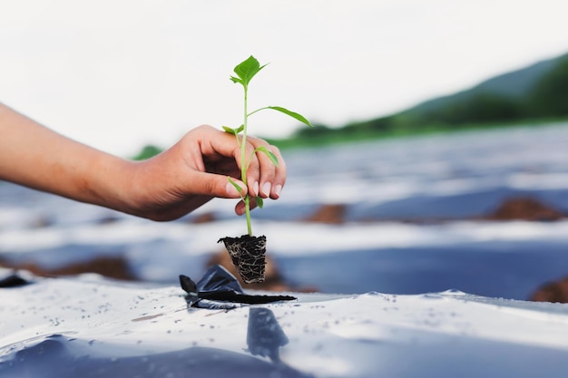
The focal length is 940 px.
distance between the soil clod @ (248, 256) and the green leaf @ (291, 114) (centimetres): 14.4
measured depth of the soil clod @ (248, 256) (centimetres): 91.8
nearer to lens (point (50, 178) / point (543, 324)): point (543, 324)
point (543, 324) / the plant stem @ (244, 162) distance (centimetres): 30.8
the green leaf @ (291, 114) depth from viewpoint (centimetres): 89.9
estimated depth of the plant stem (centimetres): 88.8
